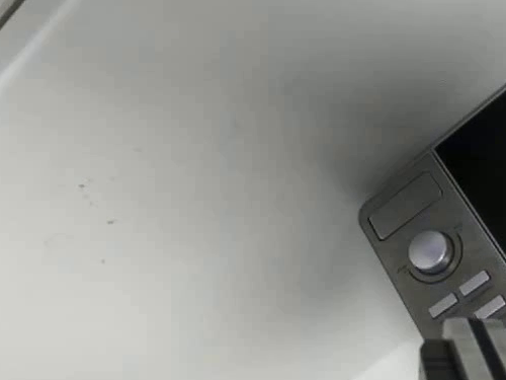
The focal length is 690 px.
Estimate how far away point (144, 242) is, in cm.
49.2
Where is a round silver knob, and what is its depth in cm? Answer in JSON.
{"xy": [432, 244], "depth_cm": 49.0}
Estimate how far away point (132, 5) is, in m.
0.347
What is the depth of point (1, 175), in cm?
39.8
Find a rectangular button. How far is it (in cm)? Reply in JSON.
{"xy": [418, 194], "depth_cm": 51.6}
